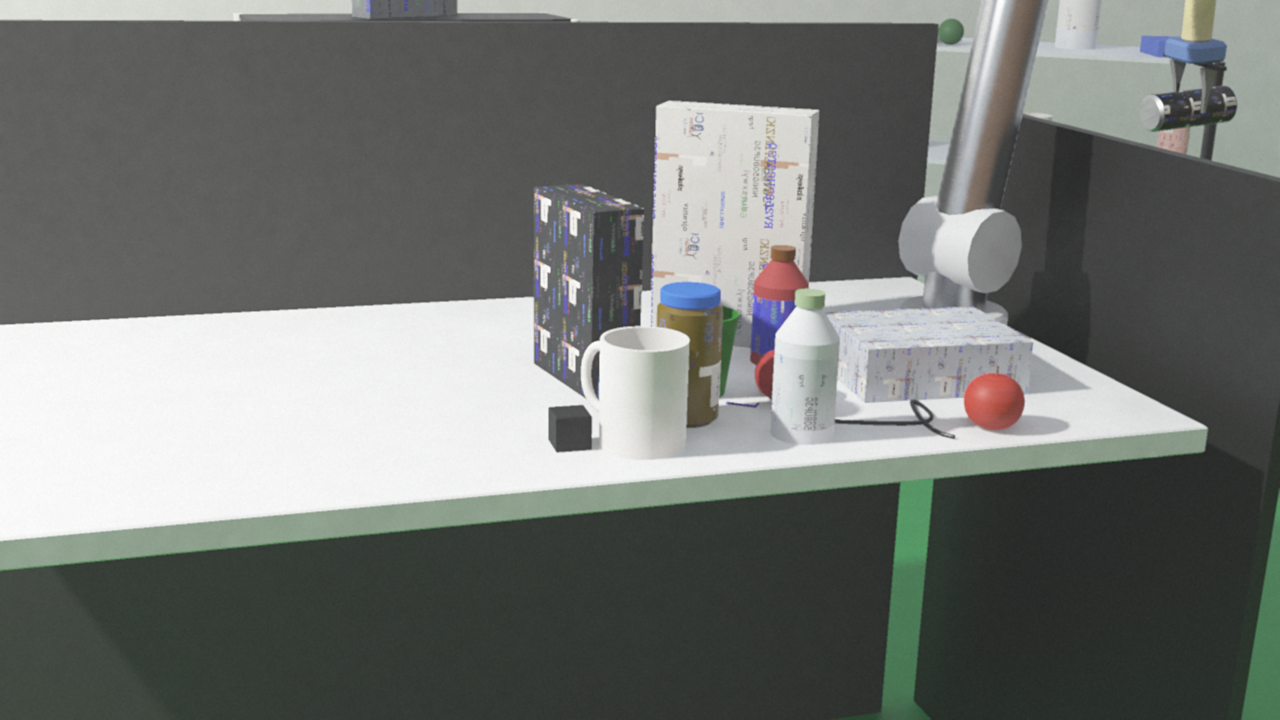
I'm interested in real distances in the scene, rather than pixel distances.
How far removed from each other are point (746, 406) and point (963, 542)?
0.796 m

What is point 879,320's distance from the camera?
5.591 feet

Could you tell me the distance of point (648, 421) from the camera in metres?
1.413

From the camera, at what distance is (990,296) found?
2.122 metres

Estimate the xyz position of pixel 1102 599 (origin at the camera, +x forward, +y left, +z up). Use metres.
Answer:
(1.904, -0.606, -0.314)

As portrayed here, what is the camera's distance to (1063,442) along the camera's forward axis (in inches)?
59.49

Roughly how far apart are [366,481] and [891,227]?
105.9 cm

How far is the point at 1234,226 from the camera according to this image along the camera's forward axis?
1618 millimetres

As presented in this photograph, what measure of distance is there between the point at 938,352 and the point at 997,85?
38.8 centimetres

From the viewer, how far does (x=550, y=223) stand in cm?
162.6

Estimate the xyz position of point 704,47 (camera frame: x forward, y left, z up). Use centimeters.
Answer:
(198.3, -8.8, 42.6)

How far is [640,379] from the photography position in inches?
55.13

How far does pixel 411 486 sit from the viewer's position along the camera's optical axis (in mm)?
1345

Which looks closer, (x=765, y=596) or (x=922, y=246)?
(x=922, y=246)

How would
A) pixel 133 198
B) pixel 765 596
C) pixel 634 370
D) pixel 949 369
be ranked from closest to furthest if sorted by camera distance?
pixel 634 370 < pixel 949 369 < pixel 133 198 < pixel 765 596

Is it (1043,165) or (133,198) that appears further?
(1043,165)

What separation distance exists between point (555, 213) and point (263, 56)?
48.1 cm
